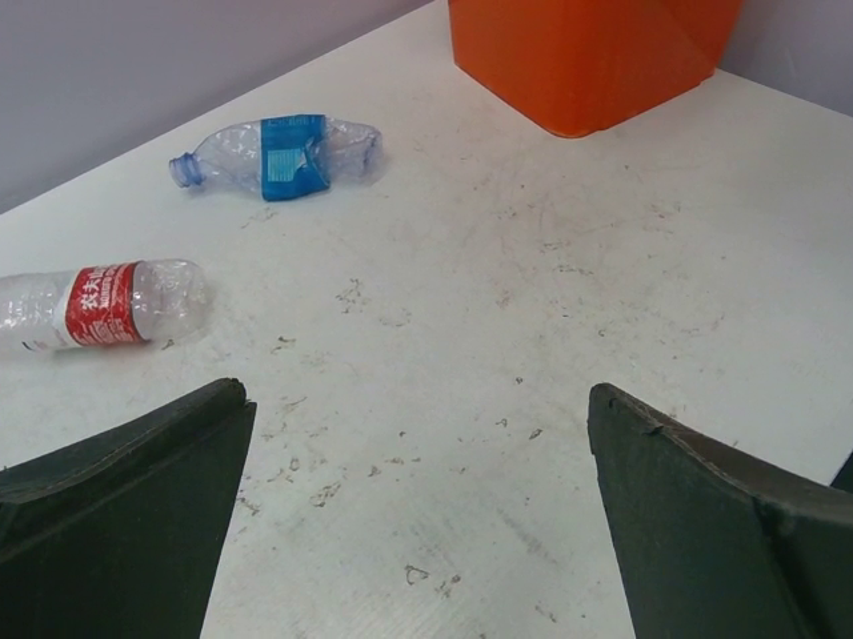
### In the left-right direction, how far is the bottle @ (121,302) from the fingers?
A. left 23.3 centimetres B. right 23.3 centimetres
A

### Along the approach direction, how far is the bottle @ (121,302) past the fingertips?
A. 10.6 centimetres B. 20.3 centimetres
B

